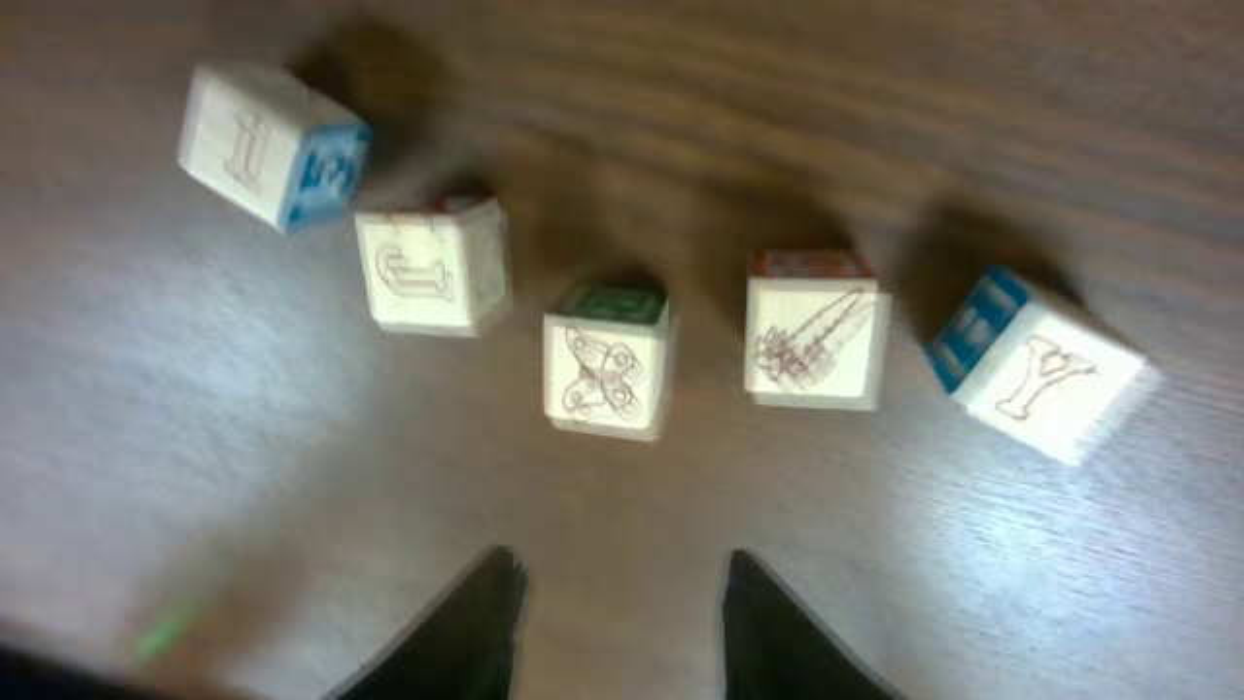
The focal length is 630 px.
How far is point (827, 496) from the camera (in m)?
0.20
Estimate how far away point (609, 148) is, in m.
0.18
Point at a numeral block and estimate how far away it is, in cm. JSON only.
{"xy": [611, 323], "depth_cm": 16.6}
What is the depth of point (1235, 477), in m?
0.18
